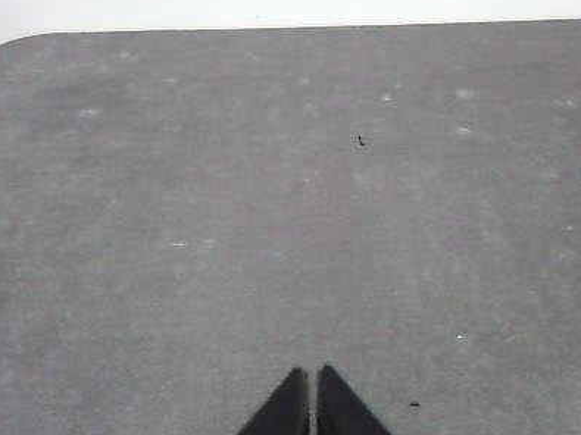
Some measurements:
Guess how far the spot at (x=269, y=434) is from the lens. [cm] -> 9.5
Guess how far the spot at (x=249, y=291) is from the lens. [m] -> 0.334
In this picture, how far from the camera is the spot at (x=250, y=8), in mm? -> 689
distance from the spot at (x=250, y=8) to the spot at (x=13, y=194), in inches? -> 14.1
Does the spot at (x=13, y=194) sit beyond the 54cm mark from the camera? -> No
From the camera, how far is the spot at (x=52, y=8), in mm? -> 688
